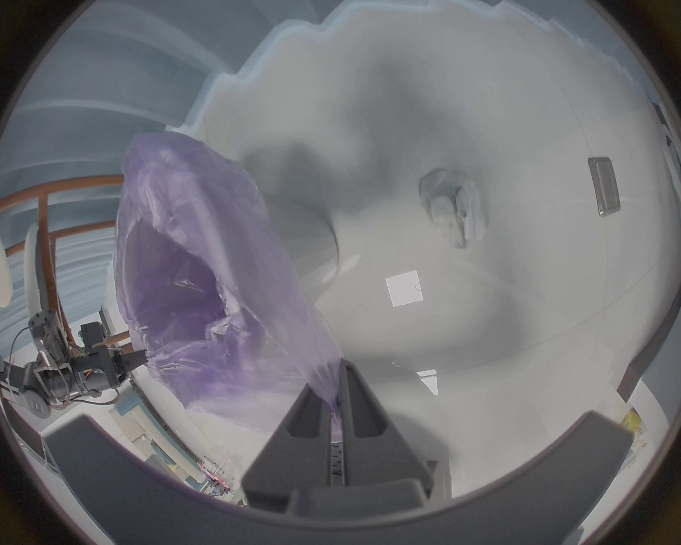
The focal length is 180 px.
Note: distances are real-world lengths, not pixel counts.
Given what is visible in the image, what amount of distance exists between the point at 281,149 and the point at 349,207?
167 mm

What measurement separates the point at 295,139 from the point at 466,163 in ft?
0.918

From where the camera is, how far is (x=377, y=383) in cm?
34.7

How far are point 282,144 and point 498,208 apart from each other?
1.227 ft

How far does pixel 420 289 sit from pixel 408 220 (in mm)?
110

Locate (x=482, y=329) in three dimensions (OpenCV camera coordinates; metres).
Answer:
(0.250, 0.100, 0.265)

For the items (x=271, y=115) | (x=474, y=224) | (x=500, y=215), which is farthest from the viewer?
(x=271, y=115)

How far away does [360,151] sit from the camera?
0.254m

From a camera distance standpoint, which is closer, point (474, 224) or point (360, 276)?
point (474, 224)

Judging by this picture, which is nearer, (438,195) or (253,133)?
(438,195)

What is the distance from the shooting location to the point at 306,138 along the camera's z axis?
0.876ft

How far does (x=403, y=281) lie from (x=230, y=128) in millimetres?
464

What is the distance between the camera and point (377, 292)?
0.990 feet

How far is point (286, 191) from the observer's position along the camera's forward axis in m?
0.300

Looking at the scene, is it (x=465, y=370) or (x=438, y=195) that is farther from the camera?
(x=465, y=370)

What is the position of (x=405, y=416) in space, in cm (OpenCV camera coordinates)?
(15.5, 33.8, 35.3)

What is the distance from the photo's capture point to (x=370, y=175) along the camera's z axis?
0.855 feet

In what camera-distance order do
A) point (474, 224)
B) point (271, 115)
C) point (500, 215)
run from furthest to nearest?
point (271, 115) → point (500, 215) → point (474, 224)

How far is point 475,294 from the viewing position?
258mm

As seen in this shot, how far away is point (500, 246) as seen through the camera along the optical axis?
0.229 metres

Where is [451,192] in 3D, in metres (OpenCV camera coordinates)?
(0.127, -0.092, 0.180)

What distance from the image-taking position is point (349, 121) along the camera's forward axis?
0.800 feet

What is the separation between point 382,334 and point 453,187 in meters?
0.256
